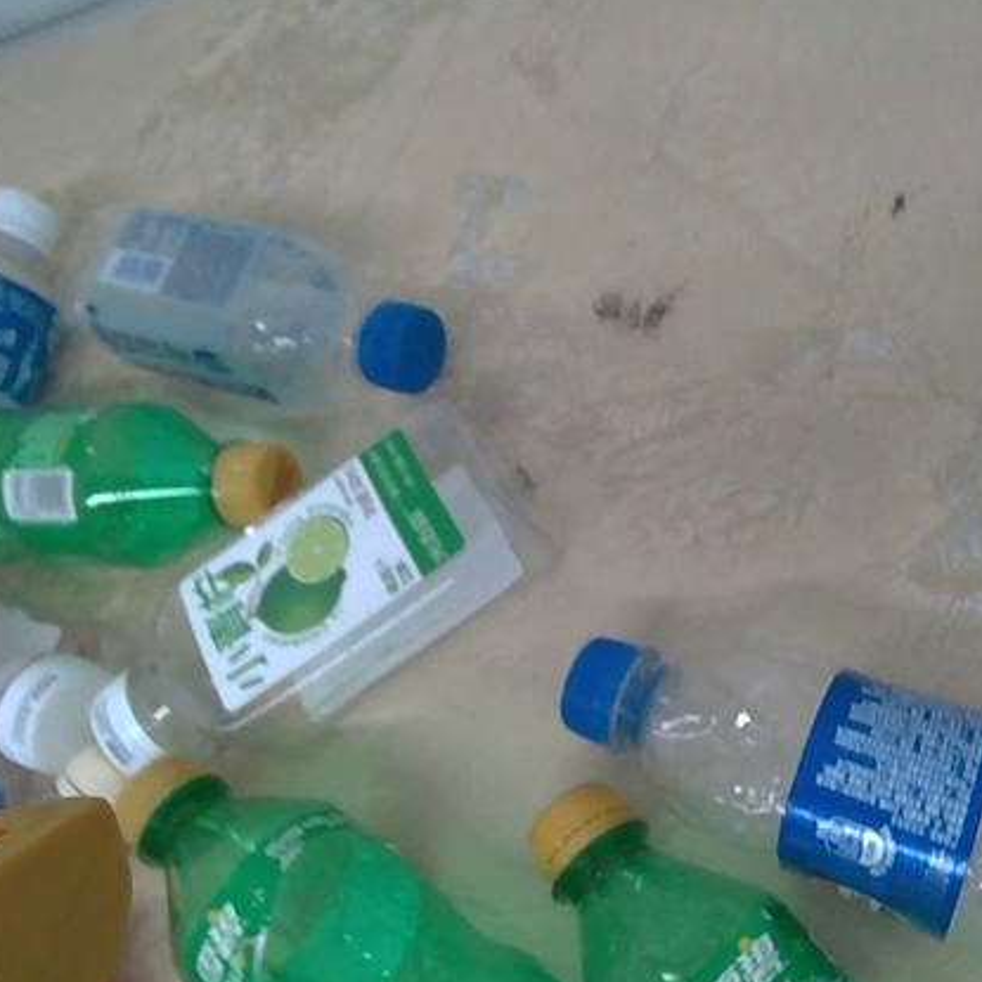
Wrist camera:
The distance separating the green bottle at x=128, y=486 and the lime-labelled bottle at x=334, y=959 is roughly 7 inches.
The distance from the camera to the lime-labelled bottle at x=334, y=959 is 9 inches.
